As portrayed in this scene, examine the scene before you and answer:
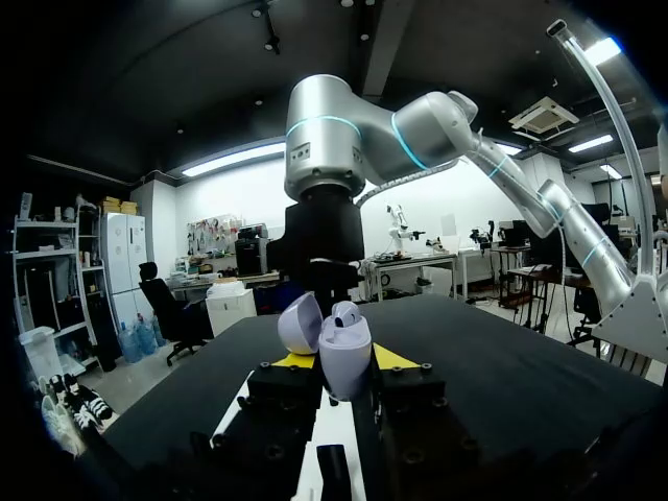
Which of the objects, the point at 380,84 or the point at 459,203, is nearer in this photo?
the point at 380,84

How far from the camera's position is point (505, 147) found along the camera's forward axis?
9.867 feet

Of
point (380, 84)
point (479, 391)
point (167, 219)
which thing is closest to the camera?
point (479, 391)

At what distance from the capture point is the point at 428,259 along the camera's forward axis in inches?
89.90

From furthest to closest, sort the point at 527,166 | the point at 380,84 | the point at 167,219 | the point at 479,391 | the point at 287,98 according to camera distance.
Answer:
the point at 527,166 > the point at 167,219 > the point at 287,98 > the point at 380,84 > the point at 479,391

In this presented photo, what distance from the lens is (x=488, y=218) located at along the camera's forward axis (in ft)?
10.280

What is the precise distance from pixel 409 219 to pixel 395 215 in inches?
16.54

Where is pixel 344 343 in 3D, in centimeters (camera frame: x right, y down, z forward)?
(-0.2, 3.6, 9.2)

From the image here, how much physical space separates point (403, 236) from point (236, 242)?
211.4 centimetres

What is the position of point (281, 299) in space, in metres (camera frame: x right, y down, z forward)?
(-0.866, 0.460, 2.693)

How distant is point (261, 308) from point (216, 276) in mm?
820

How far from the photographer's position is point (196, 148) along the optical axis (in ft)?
8.067

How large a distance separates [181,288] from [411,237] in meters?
3.181

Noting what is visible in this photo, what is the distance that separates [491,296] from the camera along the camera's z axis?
2850 millimetres

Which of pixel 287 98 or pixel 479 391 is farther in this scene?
pixel 287 98

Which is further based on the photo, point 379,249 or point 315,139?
point 379,249

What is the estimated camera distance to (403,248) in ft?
9.420

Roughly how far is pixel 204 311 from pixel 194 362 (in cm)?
214.6

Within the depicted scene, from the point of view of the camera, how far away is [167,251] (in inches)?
106.31

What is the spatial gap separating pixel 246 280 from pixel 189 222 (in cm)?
179.8

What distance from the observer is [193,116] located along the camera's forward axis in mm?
2137

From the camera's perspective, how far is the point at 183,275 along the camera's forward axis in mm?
2595

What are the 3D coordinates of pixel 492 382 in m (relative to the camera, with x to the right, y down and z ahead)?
(0.186, 0.156, 0.212)
